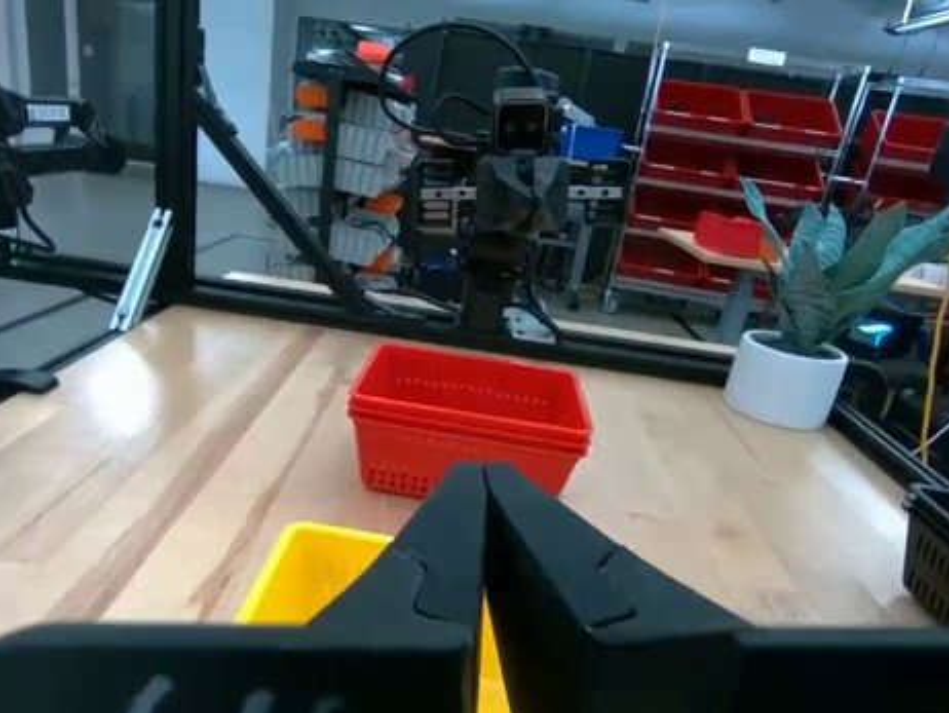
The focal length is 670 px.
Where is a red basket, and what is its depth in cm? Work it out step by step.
Pixel: (795, 120)
Endpoints: (750, 115), (840, 124)
Size in pixels = √((840 - 750)² + (124 - 115)²) = 90 px
Real size ≈ 48.5 cm
Depth = focal length · real size / size in pixels = 670 · 48.5 / 90 = 361.1 cm
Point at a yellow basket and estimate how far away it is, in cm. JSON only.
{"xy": [321, 555], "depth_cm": 26.6}
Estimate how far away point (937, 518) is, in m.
0.371
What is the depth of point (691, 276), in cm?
406.8
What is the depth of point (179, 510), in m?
0.393
